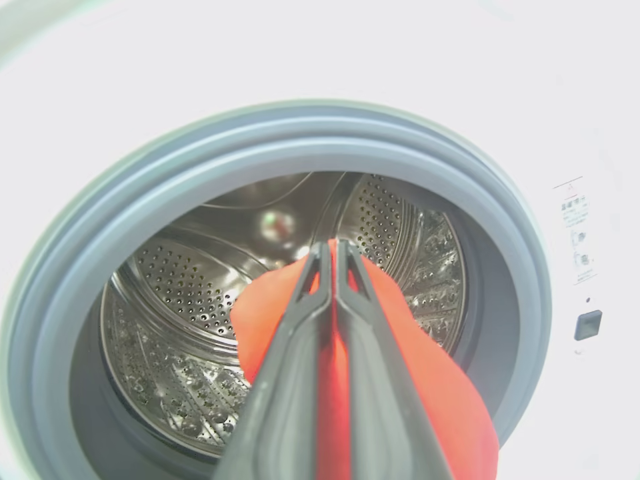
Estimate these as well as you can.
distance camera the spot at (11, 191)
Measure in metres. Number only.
0.150
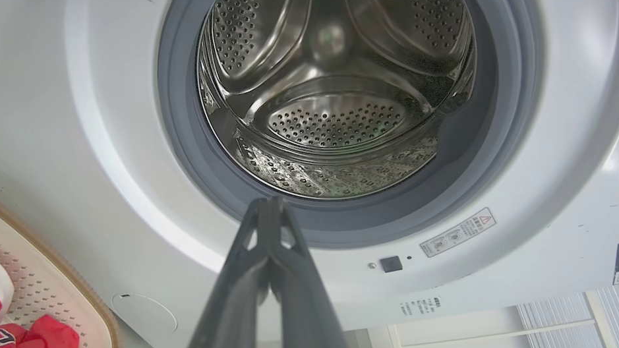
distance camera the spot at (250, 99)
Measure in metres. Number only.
0.734
